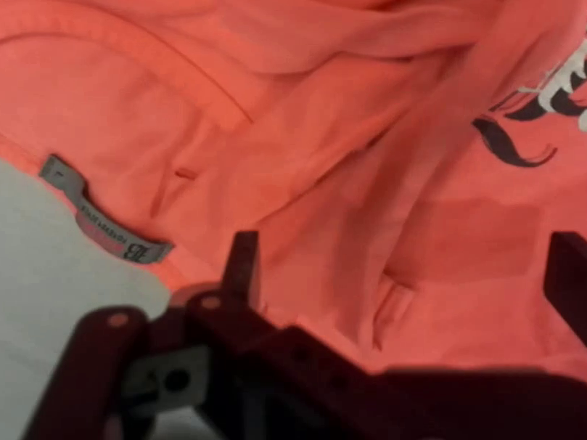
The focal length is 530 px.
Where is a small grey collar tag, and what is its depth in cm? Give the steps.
Position in the image: (132, 248)
Edge pixels: (41, 172), (157, 261)
Span in pixels = sqrt((157 - 41)^2 + (261 - 172)^2) = 146 px
True span: about 6.0 cm
Depth = focal length * true span / span in pixels = 530 * 6.0 / 146 = 21.8 cm
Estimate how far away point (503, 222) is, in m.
0.195
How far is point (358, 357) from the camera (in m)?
0.216
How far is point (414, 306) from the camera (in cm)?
21.5
